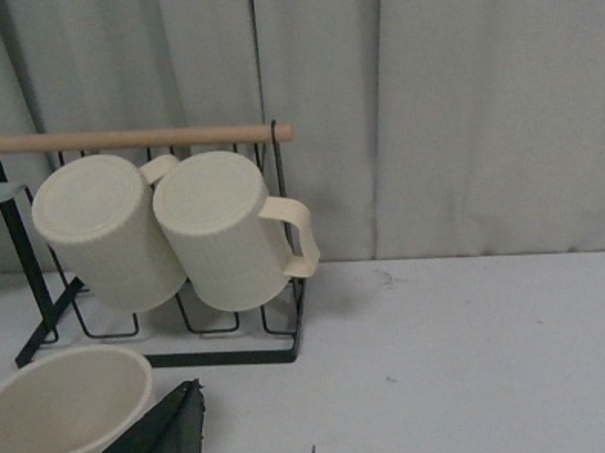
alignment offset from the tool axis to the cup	21 centimetres to the left, 21 centimetres down
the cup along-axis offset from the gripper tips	19 centimetres
